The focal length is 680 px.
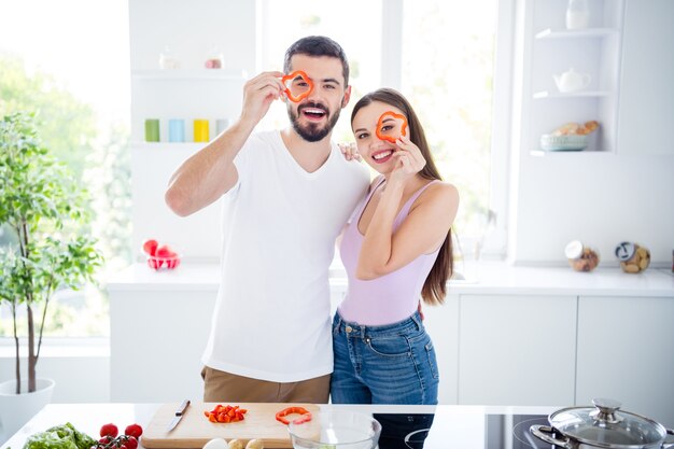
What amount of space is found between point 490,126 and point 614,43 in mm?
740

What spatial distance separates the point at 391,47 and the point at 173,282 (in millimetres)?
1672

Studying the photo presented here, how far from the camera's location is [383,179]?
6.80 feet

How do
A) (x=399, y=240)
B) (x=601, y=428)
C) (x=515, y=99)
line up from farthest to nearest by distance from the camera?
(x=515, y=99) > (x=399, y=240) > (x=601, y=428)

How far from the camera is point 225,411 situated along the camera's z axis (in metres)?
1.44

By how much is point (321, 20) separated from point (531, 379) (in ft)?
6.79

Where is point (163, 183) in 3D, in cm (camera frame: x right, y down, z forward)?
(-88, -21, 345)

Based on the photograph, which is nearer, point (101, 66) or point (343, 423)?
point (343, 423)

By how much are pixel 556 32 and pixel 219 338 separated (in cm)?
225

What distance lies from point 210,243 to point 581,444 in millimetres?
2591

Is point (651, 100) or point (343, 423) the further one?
point (651, 100)

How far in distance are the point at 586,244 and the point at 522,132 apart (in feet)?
2.17

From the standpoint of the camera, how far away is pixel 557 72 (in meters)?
3.46

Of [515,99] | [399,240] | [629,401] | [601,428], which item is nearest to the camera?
[601,428]

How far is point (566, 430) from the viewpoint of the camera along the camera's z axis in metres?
1.21

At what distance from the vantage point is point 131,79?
3365mm

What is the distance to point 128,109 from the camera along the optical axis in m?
3.70

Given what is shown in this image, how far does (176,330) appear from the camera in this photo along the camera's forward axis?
2932 millimetres

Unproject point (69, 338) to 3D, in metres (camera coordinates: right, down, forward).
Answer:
(-1.48, 0.63, 3.78)

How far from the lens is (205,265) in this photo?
342 centimetres

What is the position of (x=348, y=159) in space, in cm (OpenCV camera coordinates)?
(3, -20, 208)

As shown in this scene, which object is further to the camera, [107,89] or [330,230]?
[107,89]

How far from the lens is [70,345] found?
3.76 meters
